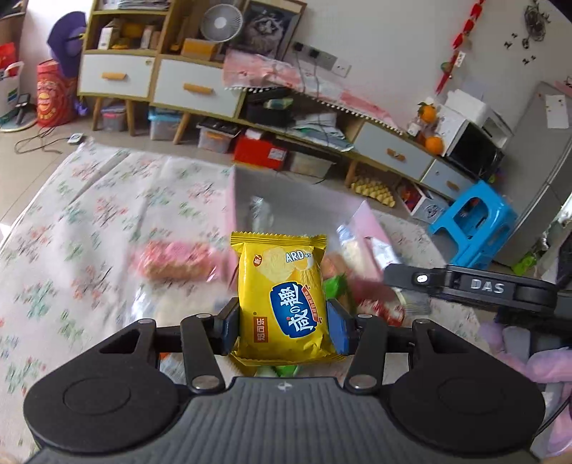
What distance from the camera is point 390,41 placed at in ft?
3.285

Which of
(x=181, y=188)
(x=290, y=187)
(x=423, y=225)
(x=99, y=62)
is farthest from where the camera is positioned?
(x=423, y=225)

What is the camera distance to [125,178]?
0.342 m

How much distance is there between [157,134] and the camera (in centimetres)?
104.3

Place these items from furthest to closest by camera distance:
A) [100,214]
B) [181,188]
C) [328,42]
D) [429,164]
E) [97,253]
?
[429,164] → [328,42] → [181,188] → [100,214] → [97,253]

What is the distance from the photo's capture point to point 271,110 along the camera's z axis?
0.988 metres

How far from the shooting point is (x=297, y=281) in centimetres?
15.1

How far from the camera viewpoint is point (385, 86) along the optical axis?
3.878ft

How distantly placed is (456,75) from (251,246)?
1.702 m

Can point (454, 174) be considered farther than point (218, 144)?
Yes

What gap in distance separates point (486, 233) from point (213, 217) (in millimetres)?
1387

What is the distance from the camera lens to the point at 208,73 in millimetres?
862

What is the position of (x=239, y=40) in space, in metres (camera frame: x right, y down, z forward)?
(-0.203, -0.943, 0.964)

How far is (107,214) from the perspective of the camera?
285 millimetres

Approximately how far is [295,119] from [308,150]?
161 millimetres

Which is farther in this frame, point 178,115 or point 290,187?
point 178,115

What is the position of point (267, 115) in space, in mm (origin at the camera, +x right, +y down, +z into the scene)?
(-66, -527, 1009)

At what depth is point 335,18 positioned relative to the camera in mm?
923

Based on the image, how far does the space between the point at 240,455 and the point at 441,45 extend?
5.678ft

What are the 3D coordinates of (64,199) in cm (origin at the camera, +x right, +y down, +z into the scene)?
(-29.5, -5.9, 26.7)

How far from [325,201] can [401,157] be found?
97.4 centimetres

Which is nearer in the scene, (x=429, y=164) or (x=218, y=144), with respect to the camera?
(x=218, y=144)

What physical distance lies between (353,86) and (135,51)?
106.3cm
